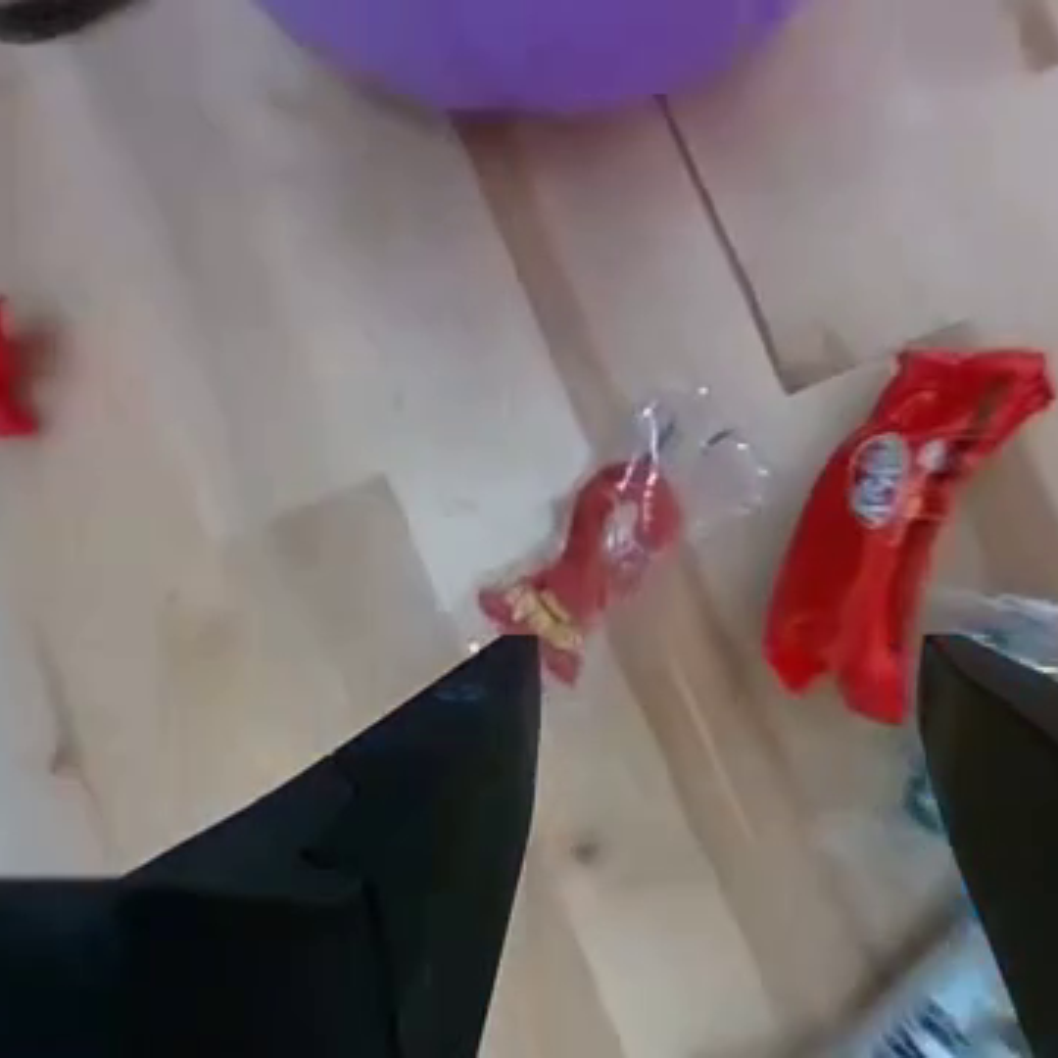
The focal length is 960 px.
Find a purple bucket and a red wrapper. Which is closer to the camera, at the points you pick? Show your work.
Purple bucket: pixel (553, 57), depth ≈ 16.4 cm
Red wrapper: pixel (956, 401), depth ≈ 19.3 cm
Compare the depths: 16.4 < 19.3
Answer: purple bucket
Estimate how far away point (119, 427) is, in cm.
21.5
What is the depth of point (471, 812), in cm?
7.5
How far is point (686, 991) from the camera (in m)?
0.204
